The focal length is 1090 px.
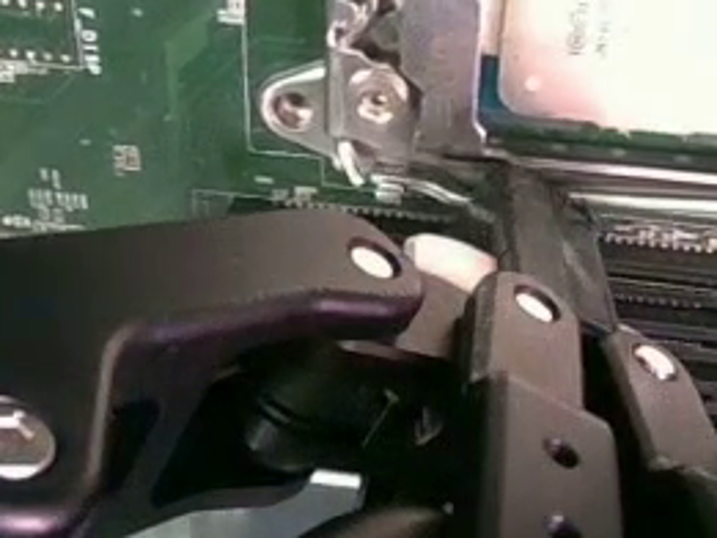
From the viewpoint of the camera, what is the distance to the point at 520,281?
121 mm

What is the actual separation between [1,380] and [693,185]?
4.01 inches

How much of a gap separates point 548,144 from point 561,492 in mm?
72

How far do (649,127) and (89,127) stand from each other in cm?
8.2

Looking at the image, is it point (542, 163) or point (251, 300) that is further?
point (542, 163)

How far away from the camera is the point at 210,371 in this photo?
97 mm

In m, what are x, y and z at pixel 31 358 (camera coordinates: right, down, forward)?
(-0.023, 0.006, 0.080)

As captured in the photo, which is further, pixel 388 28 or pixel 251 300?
pixel 388 28

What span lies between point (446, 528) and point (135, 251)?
0.036m

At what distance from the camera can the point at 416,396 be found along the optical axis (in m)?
0.112

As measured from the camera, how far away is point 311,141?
159 millimetres

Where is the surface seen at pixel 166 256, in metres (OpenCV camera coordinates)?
(-0.017, -0.001, 0.098)

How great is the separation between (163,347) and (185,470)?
20 millimetres

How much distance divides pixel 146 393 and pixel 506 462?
3.0 cm

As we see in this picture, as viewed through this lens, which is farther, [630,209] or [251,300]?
[630,209]

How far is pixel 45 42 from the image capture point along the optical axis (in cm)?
15.9

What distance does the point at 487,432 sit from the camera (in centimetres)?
9.0

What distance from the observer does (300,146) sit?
0.161 meters

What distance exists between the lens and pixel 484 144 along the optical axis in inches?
5.87

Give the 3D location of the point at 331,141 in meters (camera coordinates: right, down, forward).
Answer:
(-0.004, -0.018, 0.158)

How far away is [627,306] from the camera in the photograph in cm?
16.5
